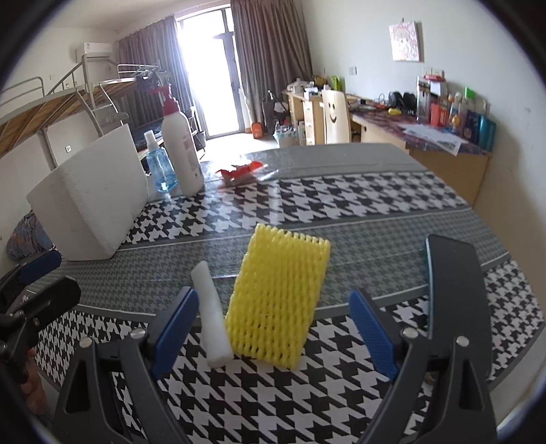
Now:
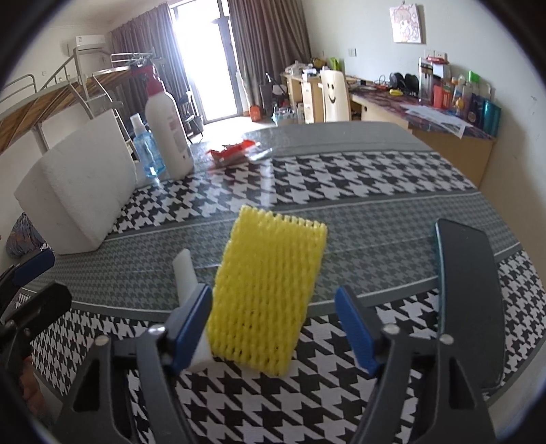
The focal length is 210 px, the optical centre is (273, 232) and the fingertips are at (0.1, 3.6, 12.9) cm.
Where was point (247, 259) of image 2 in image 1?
[262, 270]
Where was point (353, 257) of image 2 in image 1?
[352, 269]
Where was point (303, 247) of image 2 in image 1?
[310, 260]
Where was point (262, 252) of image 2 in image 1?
[275, 264]
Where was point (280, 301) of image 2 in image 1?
[291, 305]
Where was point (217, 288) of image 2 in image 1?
[235, 294]
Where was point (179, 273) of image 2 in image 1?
[198, 282]
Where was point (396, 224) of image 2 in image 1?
[390, 240]
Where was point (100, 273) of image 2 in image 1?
[115, 280]
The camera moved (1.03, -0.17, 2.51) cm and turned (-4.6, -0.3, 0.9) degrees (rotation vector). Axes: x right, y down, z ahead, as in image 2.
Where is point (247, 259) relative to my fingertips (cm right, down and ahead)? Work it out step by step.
In image 1: (262, 270)
Lens distortion: small
With the camera's turn undone = (262, 270) rotated by (4.6, 0.3, -0.9) degrees = (264, 253)
Parallax in x = 264 - 247 = 17 px
Pixels from centre = 264 - 273 = -9 px
Depth = (focal length · move right - pixels from centre · move ahead) / parallax = (210 · 1.03 - (-9) · 2.51) / 17 = (216.3 - (-22.59)) / 17 = 238.89 / 17 = 14.1 cm
Right of the camera = (x - centre x) · depth / focal length = (247 - 273) · 14.1 / 210 = -1.7 cm
Down from the camera = (y - centre y) · depth / focal length = (259 - 232) · 14.1 / 210 = 1.8 cm
From the fingertips = (right, down, depth) - fingertips = (-1.7, 1.8, 14.1) - (0.1, 3.6, 12.9) = (-1.8, -1.8, 1.2) cm
Between the fingers? no
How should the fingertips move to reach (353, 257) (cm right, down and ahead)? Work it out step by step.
In image 1: (352, 269)
Lens distortion: small
With the camera's turn undone = (352, 269) rotated by (4.6, 0.3, -0.9) degrees = (353, 251)
Parallax in y = 251 - 257 = -6 px, too small to triangulate
Depth ≈ 16.1 cm
Right of the camera ≈ 6.5 cm
Down from the camera ≈ 2.0 cm
From the fingertips = (right, down, depth) - fingertips = (6.5, 2.0, 16.1) - (0.1, 3.6, 12.9) = (6.4, -1.6, 3.2) cm
Between the fingers? no
